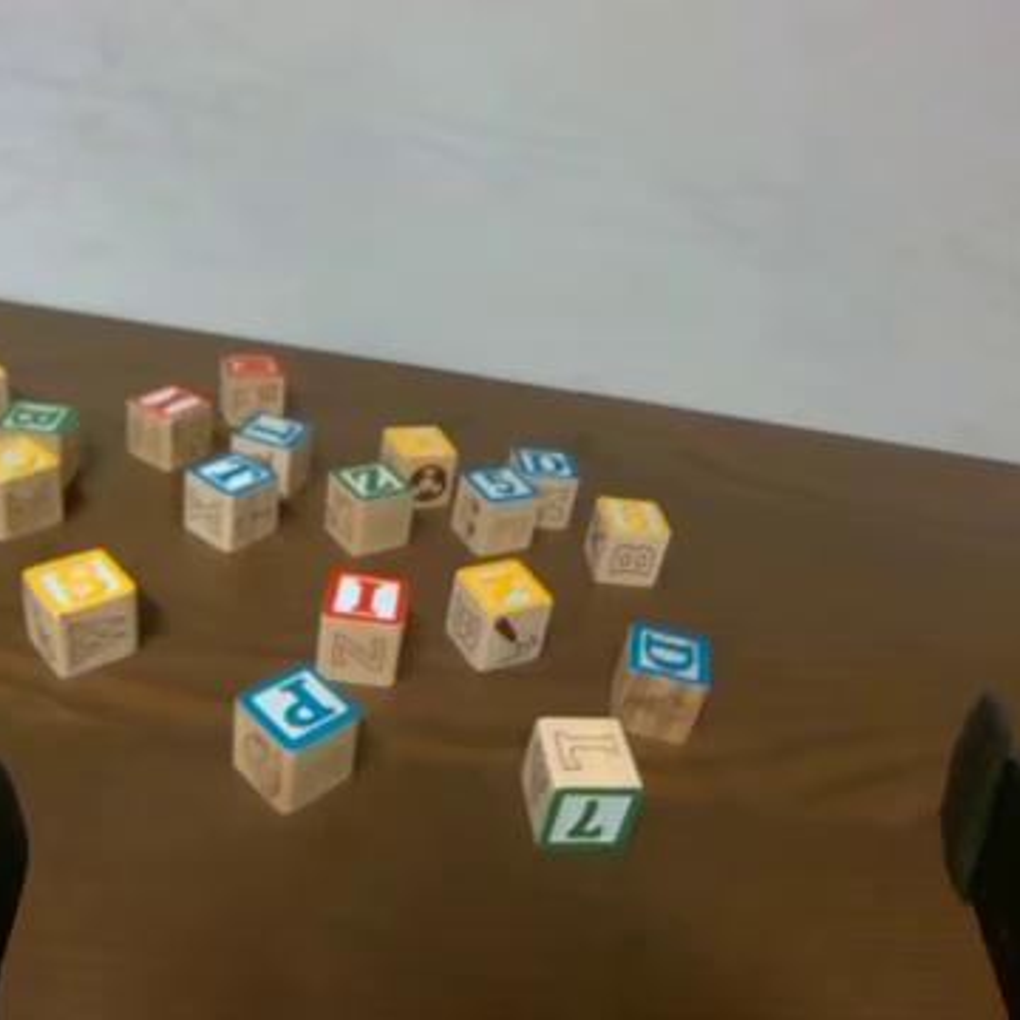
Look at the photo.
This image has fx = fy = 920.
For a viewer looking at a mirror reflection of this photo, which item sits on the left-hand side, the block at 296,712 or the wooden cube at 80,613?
The block.
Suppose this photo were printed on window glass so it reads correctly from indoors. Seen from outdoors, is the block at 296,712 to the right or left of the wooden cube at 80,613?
Left.
